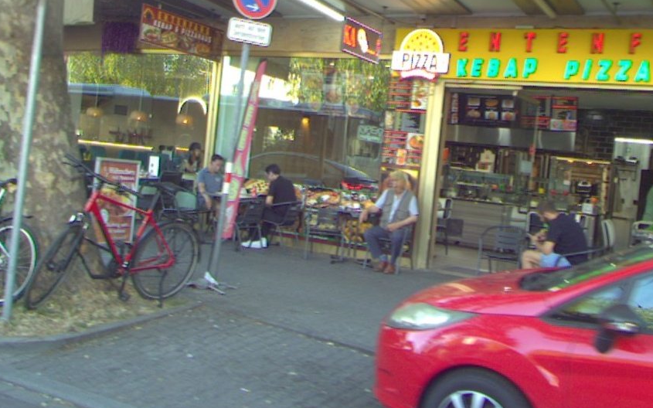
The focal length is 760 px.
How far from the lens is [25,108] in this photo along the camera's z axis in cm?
581

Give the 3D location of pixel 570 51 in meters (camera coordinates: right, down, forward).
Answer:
(2.98, -1.80, 9.28)

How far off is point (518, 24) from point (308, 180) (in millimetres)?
5211

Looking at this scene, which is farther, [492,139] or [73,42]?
[492,139]

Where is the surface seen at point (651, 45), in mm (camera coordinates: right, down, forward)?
(3778, -1775, 8829)

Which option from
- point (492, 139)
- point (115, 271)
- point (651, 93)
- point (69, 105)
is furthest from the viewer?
point (492, 139)

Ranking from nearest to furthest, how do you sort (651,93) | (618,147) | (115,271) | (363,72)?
(115,271) → (651,93) → (363,72) → (618,147)

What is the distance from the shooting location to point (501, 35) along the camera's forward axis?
9655mm

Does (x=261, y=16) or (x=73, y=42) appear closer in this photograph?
(x=73, y=42)

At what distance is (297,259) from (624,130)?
7694mm

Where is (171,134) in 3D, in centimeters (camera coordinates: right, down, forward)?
(-424, -182, 2080)

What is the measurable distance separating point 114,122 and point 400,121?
40.8ft

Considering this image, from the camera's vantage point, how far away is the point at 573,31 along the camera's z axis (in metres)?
9.27

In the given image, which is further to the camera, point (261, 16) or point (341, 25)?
point (341, 25)

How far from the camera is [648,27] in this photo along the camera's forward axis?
29.2ft

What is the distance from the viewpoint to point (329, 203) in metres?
11.0

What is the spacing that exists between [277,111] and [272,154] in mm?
700

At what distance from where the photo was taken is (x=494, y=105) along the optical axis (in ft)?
43.2

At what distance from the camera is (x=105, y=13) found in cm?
1260

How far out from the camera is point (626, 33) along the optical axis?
29.5 ft

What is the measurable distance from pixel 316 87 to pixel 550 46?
11.5 feet

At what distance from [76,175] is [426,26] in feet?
18.3

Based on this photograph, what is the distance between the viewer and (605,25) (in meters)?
9.15
